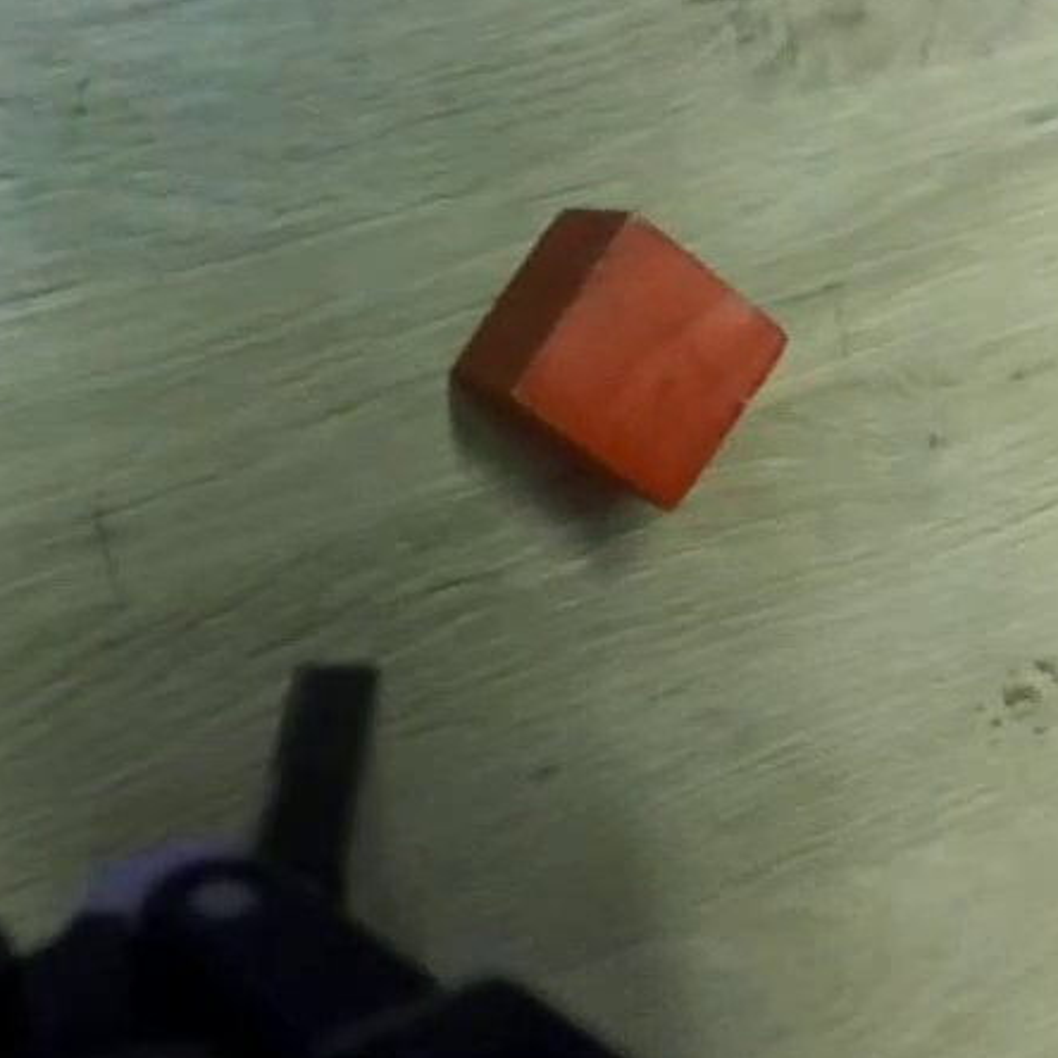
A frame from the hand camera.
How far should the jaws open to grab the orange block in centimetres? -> 5.2cm
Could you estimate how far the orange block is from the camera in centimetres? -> 32.1cm
